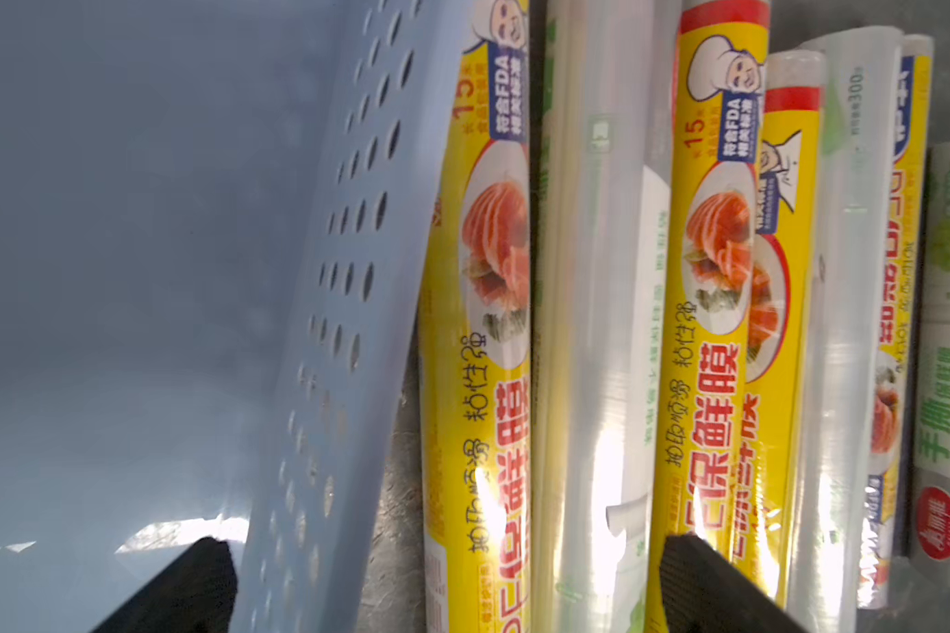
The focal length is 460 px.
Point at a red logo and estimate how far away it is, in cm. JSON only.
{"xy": [938, 511], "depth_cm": 32.9}
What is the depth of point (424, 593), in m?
0.186
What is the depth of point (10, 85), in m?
0.121
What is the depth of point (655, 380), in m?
0.168
